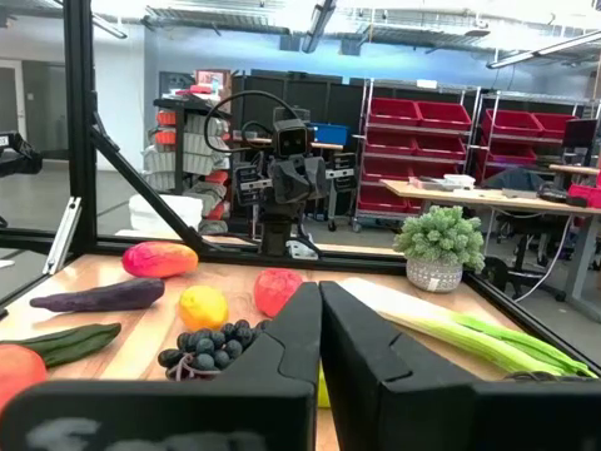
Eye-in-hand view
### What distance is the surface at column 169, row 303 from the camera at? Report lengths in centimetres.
56.6 centimetres

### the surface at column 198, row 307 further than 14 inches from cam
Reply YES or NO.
YES

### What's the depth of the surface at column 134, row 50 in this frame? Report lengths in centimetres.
511.1 centimetres

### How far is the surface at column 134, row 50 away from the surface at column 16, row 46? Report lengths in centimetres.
137.5 centimetres

